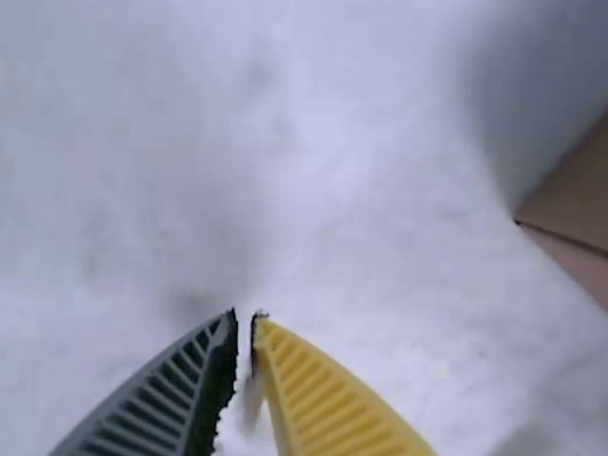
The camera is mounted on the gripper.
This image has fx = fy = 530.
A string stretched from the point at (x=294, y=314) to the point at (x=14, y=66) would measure 8.7 cm.
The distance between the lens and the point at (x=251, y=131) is 12.7 cm.
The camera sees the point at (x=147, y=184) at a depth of 12.5 cm.
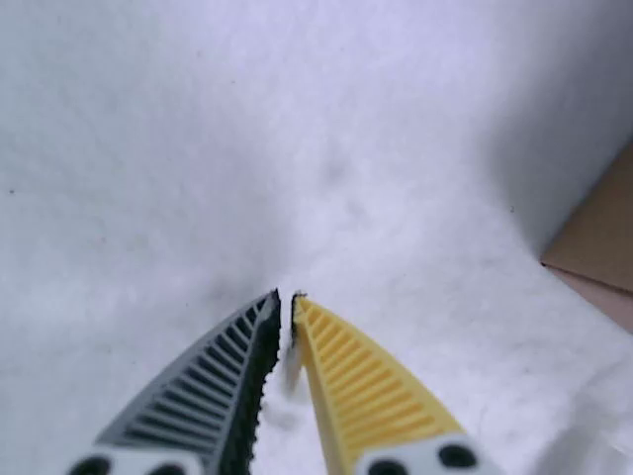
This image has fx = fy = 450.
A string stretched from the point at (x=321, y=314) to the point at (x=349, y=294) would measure 2.6 cm.
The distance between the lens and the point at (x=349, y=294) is 14.0 cm.
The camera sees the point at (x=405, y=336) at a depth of 14.3 cm.
